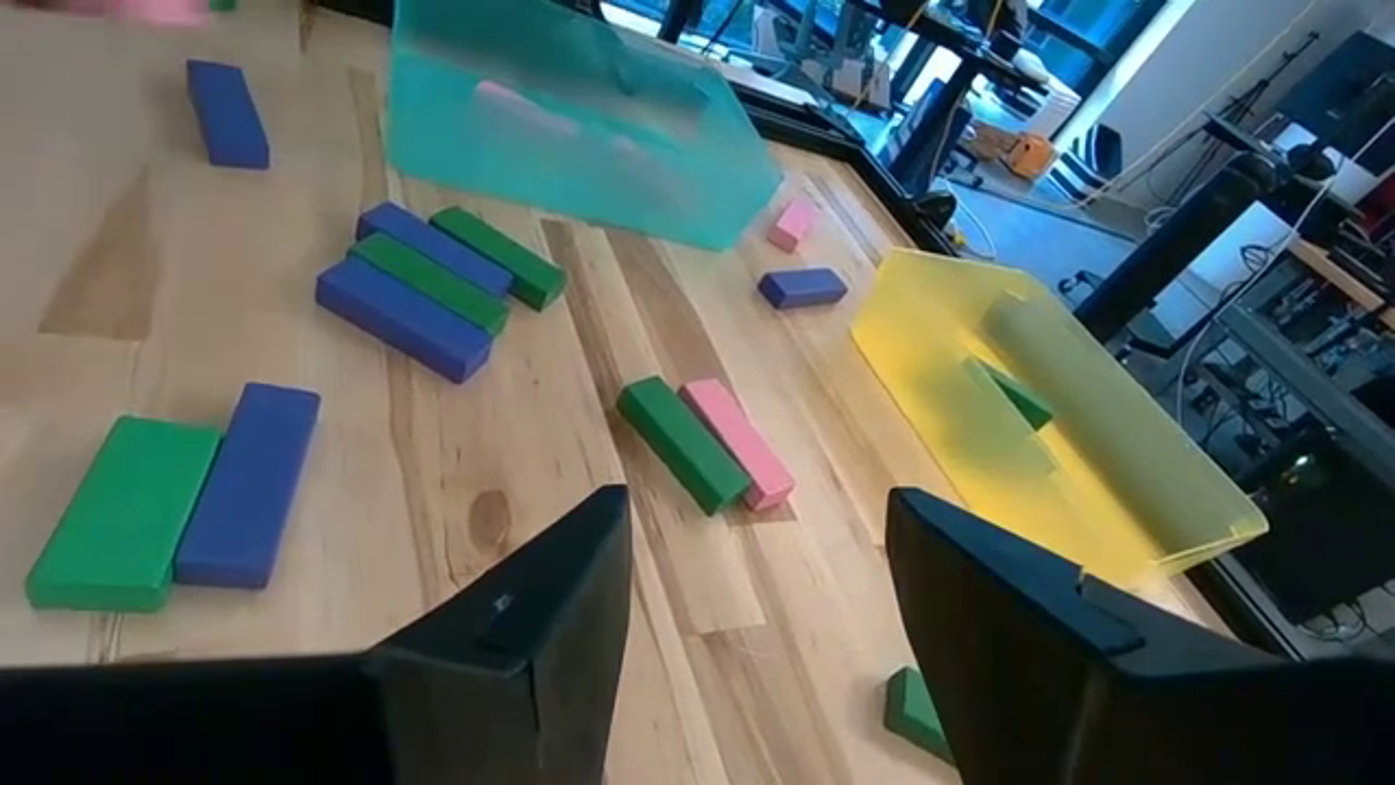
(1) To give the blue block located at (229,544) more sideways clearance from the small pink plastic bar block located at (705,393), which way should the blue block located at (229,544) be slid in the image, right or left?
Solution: Left.
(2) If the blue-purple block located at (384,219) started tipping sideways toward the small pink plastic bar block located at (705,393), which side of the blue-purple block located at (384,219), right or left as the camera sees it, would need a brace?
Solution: Right.
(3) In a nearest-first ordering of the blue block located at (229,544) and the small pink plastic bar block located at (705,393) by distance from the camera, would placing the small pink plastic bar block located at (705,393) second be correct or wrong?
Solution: Correct.
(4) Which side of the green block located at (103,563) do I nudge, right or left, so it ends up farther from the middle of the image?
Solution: Right.
